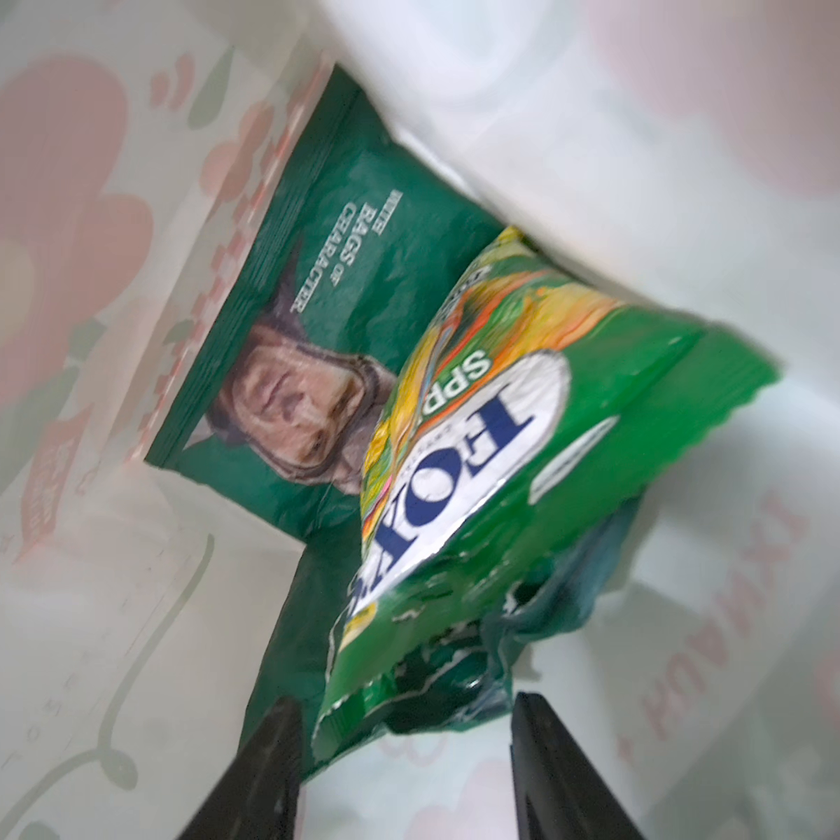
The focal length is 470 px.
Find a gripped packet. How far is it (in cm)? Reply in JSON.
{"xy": [367, 243], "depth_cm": 18.1}
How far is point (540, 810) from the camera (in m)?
0.074
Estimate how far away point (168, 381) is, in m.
0.213
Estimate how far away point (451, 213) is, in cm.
17.4
